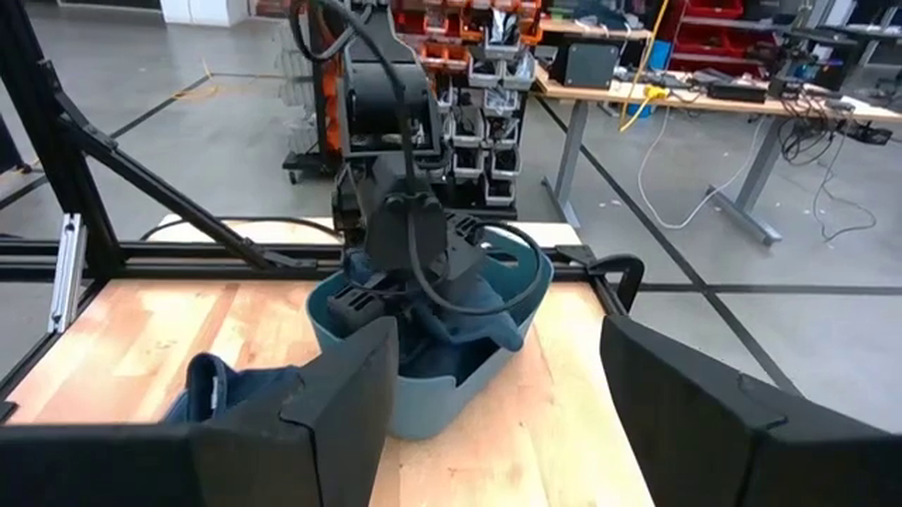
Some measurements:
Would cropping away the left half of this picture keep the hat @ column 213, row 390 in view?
no
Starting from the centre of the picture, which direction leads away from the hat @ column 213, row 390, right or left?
right
